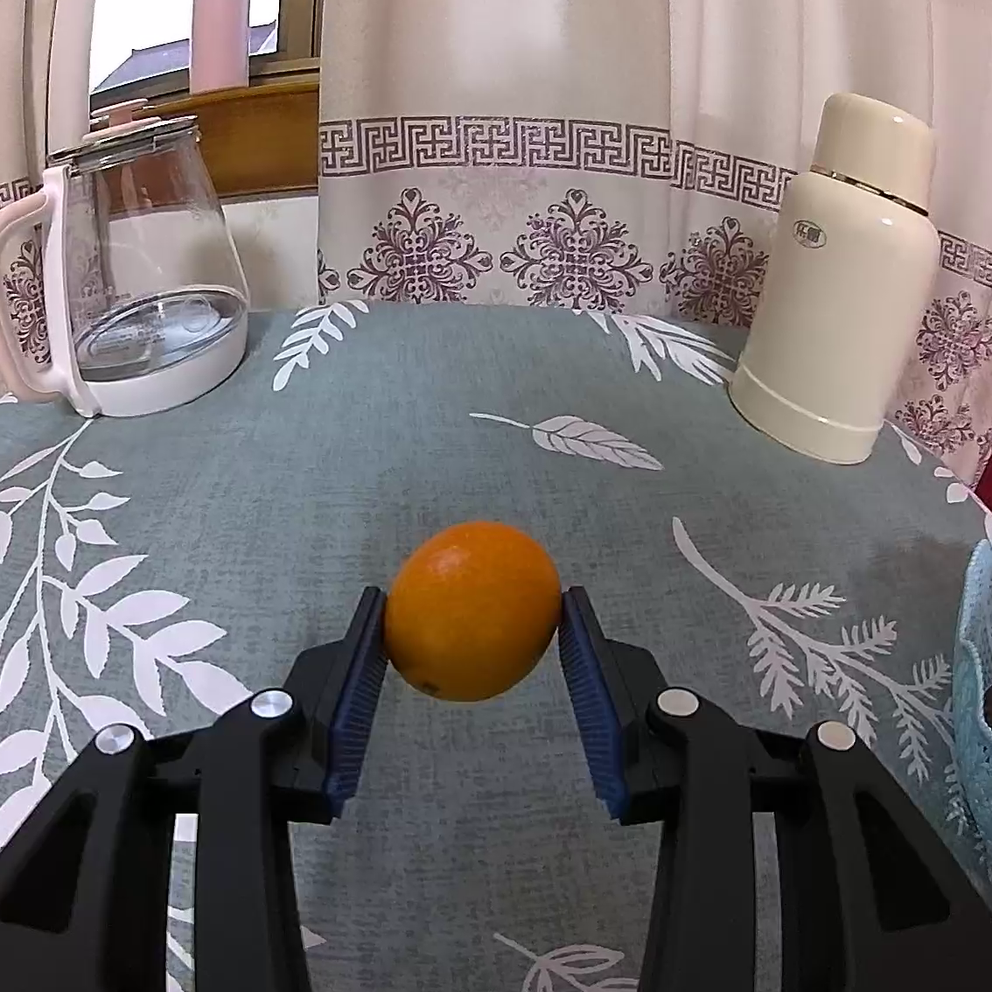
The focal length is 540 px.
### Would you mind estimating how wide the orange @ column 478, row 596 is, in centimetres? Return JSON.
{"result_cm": 3.6}

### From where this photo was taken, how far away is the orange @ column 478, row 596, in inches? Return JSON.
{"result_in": 4.2}

